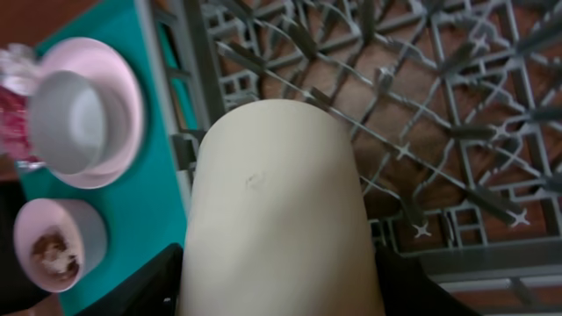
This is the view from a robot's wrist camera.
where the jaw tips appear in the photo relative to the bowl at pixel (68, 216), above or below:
below
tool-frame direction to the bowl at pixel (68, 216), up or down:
down
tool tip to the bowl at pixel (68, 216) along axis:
20.1 cm
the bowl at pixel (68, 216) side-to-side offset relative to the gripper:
25.0 cm left
